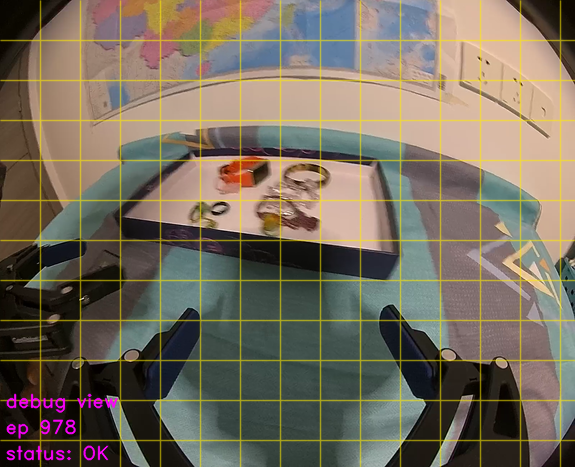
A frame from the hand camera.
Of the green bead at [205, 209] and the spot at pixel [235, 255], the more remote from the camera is the green bead at [205, 209].
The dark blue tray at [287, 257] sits 17 centimetres from the camera.
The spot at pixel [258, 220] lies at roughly 22 centimetres from the camera.
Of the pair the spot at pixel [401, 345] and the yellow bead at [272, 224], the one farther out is the yellow bead at [272, 224].
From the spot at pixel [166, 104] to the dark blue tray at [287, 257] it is 46 centimetres.
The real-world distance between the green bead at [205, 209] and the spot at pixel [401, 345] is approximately 23 centimetres.
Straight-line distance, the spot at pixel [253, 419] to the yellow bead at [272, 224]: 16 centimetres.
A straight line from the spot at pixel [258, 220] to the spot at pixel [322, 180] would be 10 centimetres long.
